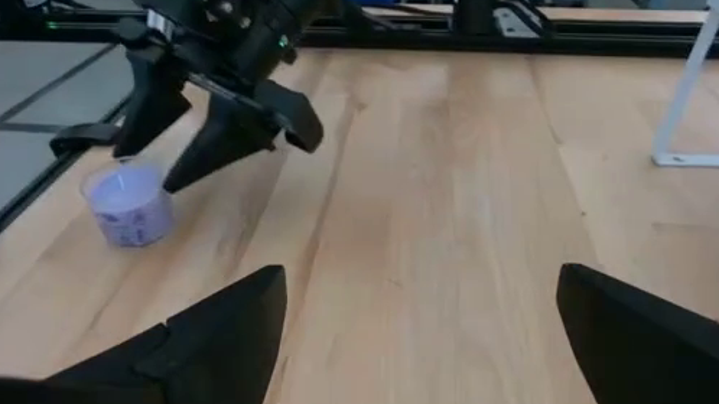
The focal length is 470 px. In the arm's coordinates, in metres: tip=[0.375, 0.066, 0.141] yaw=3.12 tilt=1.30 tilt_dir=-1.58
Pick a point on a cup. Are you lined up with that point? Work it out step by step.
Cup: at (129, 199)
Where the gripper would land if lowered straight down: below the picture
Gap right in the picture ≈ -0.177 m
Gap up in the picture ≈ 0.170 m
Picture right, in the arm's axes = (cos(yaw), sin(yaw)) = (cos(3.12), sin(3.12)) = (-1.000, 0.022)
Picture up, in the arm's axes = (-sin(yaw), cos(yaw)) = (-0.022, -1.000)
Move = gap right · picture right + gap up · picture up = -0.177 · (-1.000, 0.022) + 0.170 · (-0.022, -1.000) = (0.173, -0.174) m
New position = tip + move = (0.375, 0.066) + (0.173, -0.174) = (0.548, -0.108) m
Length of the move = √(0.173² + (-0.174)²) = 0.245 m
Lined up (within 0.02 m)? 0.245 ≥ 0.02, so no
